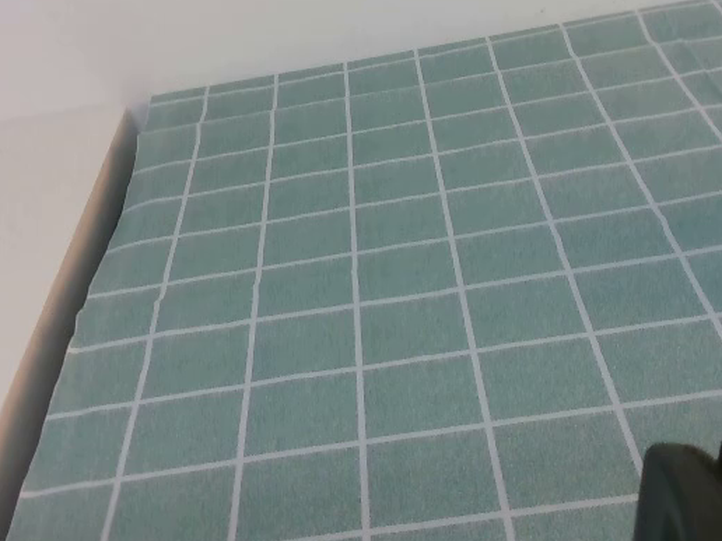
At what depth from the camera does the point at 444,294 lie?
37.2 cm

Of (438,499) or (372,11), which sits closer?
(438,499)

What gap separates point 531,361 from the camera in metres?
0.332

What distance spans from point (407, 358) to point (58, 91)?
35.1 centimetres

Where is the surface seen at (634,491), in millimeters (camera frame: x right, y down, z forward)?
(90, 73, 277)

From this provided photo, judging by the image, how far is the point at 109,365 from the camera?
371mm

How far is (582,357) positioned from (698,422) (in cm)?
5.0

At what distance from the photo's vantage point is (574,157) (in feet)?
1.450

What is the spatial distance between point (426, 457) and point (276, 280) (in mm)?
132

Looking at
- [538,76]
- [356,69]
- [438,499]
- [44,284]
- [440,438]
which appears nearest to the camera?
[438,499]

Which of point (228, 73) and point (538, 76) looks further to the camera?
point (228, 73)

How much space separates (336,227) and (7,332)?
16.0cm

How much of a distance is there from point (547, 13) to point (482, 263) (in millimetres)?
248

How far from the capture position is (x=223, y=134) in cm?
52.5

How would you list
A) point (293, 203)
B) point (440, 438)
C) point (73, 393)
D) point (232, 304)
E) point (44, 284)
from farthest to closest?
point (293, 203) > point (44, 284) > point (232, 304) > point (73, 393) > point (440, 438)

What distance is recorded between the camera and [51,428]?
1.143 ft

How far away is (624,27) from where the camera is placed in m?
0.550

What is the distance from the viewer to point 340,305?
37.8 cm

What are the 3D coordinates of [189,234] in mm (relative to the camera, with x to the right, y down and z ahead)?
(-89, -19, 443)

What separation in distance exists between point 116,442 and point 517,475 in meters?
0.155

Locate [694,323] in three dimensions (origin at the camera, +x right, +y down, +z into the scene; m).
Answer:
(0.131, 0.021, 0.333)

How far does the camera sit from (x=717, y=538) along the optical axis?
0.086 metres

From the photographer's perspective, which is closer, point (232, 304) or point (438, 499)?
point (438, 499)
